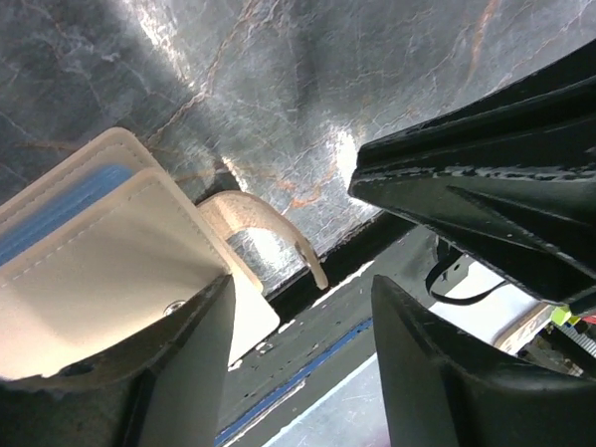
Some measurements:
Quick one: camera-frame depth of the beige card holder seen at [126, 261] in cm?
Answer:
11.8 cm.
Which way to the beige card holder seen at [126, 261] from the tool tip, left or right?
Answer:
Left.
